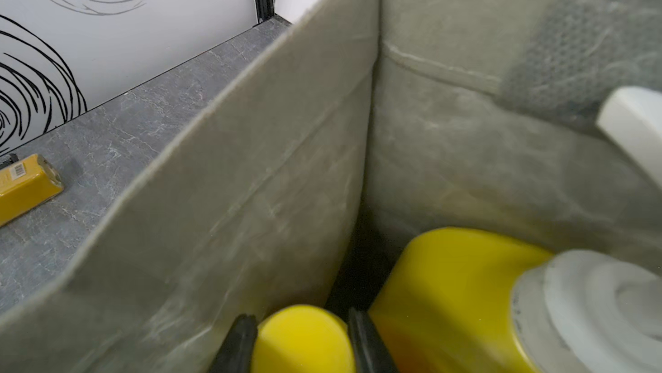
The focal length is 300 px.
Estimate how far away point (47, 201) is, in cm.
38.8
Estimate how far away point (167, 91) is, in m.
0.510
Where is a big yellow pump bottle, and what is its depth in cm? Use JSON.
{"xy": [462, 331], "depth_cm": 10.7}
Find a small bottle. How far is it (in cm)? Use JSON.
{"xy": [302, 359], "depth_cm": 7.3}
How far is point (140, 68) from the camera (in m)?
0.579
